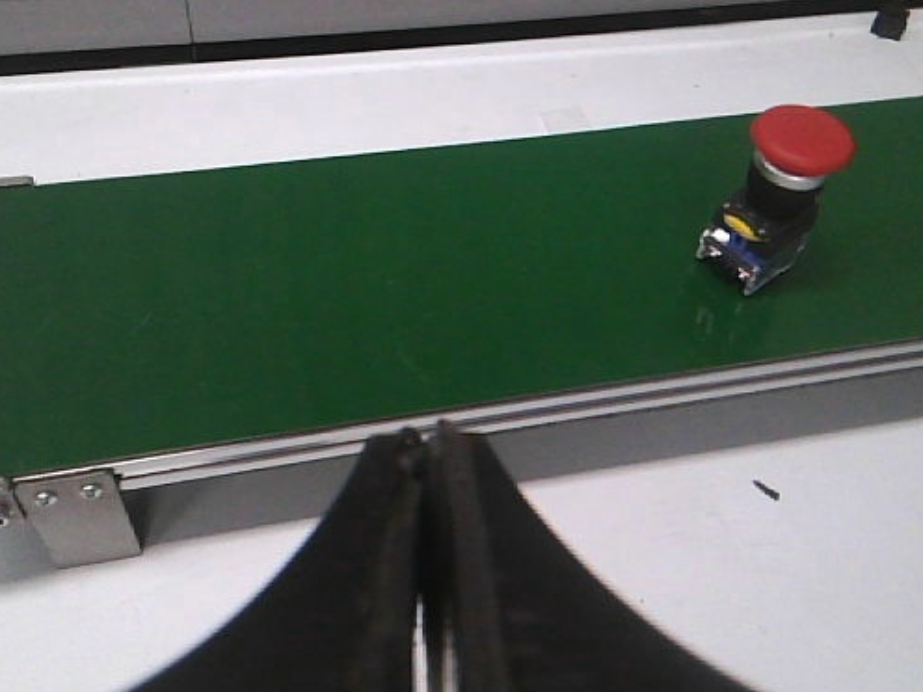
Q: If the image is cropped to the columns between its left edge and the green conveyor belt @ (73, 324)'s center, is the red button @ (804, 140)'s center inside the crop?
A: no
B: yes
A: A: no
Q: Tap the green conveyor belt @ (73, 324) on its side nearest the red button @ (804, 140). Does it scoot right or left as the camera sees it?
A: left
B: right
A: A: left
